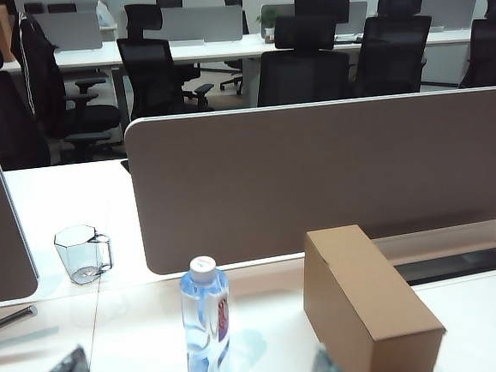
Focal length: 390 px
<question>If you had to move the cardboard box seen at <376, 329> by hand to line it up with the gripper, which sideways direction in the image would you move it?</question>
<answer>Left.</answer>
<question>Going by the photo, to move the cardboard box seen at <376, 329> to where the bottle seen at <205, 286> is, would you go right or left?</question>
<answer>Left.</answer>
